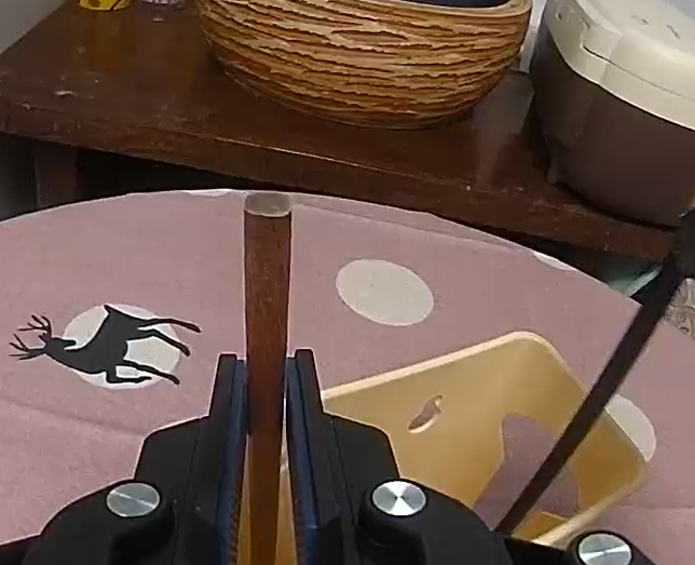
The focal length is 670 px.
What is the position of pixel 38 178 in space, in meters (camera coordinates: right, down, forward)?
(-0.328, -0.106, 0.645)

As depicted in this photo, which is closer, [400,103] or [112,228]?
[112,228]

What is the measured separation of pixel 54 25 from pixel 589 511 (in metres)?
0.777

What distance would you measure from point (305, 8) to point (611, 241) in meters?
0.377

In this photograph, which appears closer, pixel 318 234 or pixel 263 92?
pixel 318 234

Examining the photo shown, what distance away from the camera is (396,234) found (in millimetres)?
527

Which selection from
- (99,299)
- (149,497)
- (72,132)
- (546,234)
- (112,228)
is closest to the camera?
(149,497)

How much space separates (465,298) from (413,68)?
0.744 ft

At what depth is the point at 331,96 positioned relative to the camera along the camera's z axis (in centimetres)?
60.7

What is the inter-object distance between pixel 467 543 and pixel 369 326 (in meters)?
0.368

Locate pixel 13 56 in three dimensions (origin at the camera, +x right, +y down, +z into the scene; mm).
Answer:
(-364, -243, 629)

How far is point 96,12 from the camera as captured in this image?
30.08 inches

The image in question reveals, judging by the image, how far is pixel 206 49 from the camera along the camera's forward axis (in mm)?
727

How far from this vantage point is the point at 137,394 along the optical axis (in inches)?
13.98

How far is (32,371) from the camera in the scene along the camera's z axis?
1.133 feet

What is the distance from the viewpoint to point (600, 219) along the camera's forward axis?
62.7 cm

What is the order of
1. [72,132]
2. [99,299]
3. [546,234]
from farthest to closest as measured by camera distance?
[546,234] > [72,132] > [99,299]

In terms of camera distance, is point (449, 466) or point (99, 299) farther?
point (99, 299)

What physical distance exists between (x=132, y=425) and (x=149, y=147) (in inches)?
12.86

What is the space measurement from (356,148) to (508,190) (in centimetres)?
15.2

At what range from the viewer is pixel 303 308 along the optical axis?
440 mm

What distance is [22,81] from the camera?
59.0cm

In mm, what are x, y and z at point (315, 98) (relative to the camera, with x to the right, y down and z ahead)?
(-29, -174, 615)
